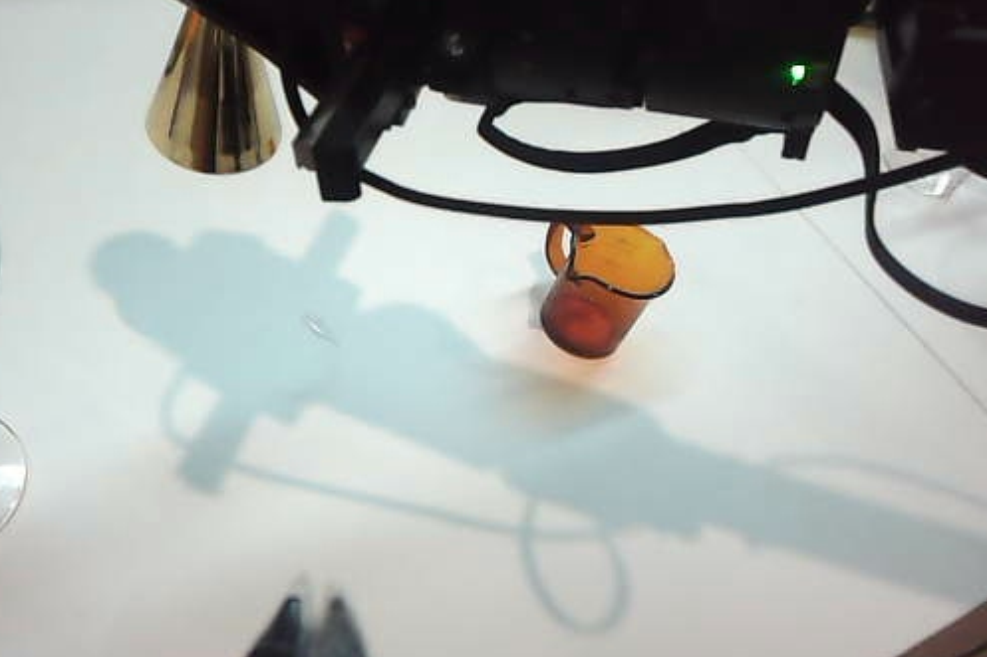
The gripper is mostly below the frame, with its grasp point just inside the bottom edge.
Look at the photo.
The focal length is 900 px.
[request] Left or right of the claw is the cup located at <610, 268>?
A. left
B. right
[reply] B.
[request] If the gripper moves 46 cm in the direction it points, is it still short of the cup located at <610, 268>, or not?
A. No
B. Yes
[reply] A.
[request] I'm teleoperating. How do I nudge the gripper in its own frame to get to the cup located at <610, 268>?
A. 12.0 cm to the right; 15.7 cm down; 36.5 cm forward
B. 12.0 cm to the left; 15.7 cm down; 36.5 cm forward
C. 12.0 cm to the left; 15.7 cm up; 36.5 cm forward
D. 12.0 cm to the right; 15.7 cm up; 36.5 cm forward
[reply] A.
